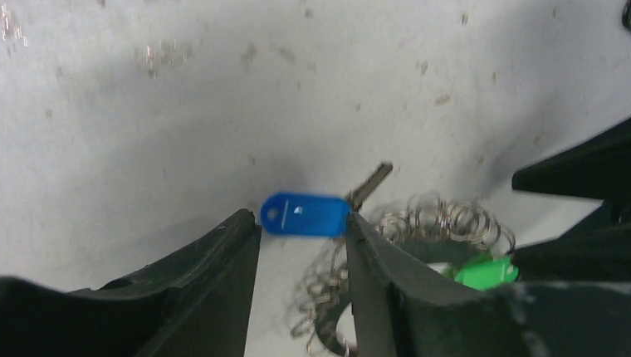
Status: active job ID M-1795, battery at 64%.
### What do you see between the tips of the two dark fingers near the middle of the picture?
A small, shiny blue object

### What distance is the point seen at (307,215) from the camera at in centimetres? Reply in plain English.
Looks like 18 cm.

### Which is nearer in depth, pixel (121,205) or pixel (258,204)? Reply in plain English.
It's pixel (121,205).

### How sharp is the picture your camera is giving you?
Rather soft and blurry

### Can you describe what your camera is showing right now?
Dark gripper fingers are on either side of a small blue object on a pale, speckled surface, with curly dark strands and a bit of bright green nearby.

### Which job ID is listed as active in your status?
The active job ID is M-1795.

